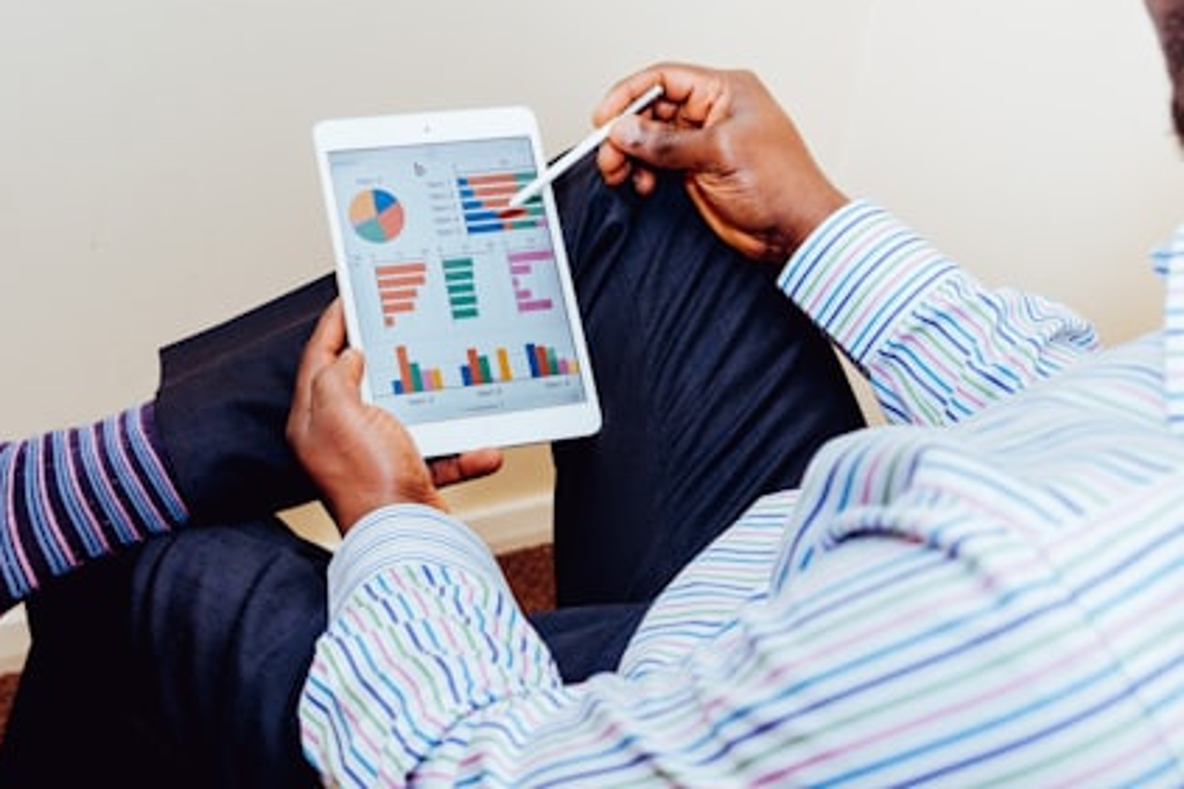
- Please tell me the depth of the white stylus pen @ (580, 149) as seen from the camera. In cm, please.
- 128.9 cm
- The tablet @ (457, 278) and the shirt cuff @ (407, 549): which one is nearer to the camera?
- The shirt cuff
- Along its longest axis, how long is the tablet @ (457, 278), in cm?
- 20.6 cm
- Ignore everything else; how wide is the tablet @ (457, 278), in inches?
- 5.3 in
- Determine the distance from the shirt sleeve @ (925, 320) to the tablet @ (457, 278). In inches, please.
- 10.7 in
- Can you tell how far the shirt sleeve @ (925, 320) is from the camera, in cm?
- 121.9 cm
